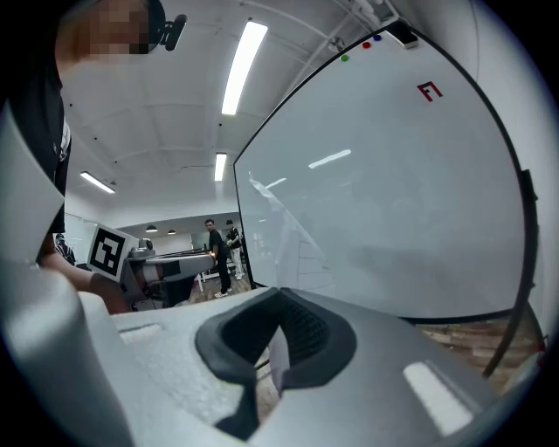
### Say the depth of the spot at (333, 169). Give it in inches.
14.9 in

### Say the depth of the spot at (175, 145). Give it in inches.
101.3 in

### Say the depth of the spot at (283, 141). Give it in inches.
20.8 in

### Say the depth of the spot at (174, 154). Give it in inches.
112.3 in

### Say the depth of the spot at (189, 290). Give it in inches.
7.6 in

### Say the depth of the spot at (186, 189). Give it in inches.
150.0 in

